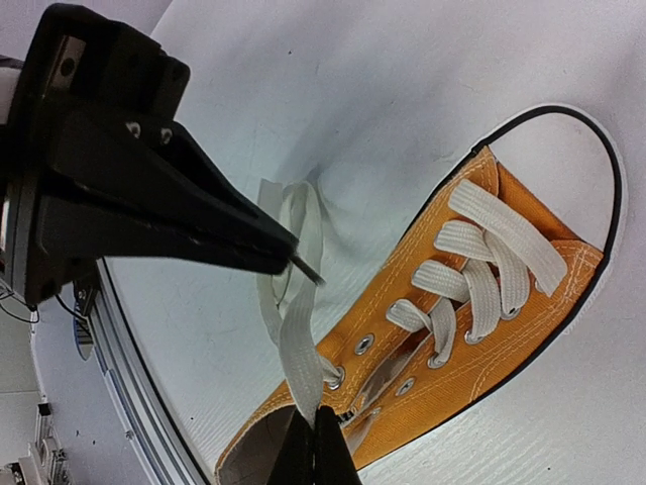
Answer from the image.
1. How far back from the lens is the point at column 116, row 51, in inches? Round it. Tell me briefly.
Looks like 4 in.
2. Camera-wise, the point at column 119, row 305 or the point at column 314, row 399, which is closer? Tell me briefly.
Looks like the point at column 314, row 399.
3. If I'm looking through this camera, how far away is the point at column 172, row 214, in inches? Round it. Tell me briefly.
It's 4 in away.
4. How far off is the point at column 245, row 138 from whoever took this picture, in inches? Round it. Tell me briefly.
11 in.
